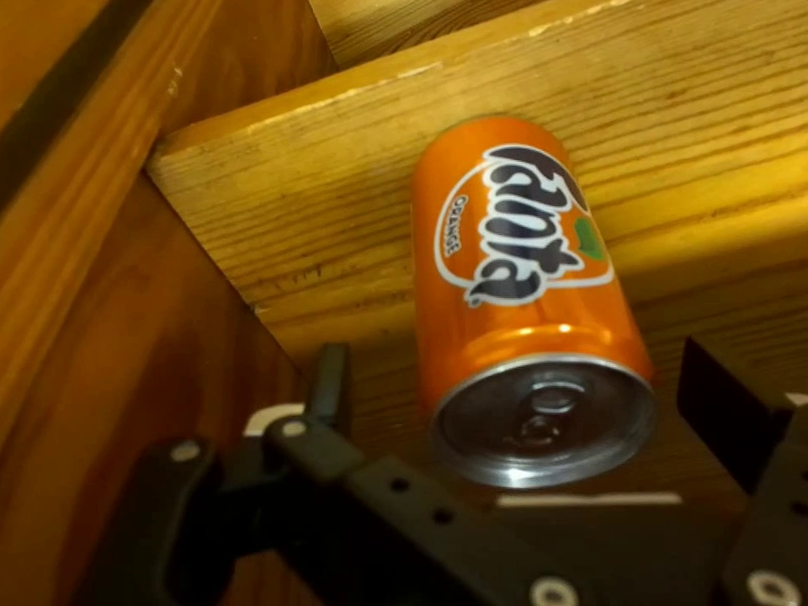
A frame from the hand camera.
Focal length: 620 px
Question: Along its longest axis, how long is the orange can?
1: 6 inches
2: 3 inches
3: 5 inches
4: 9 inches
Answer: 3: 5 inches

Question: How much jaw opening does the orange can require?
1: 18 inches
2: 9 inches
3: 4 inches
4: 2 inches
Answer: 4: 2 inches

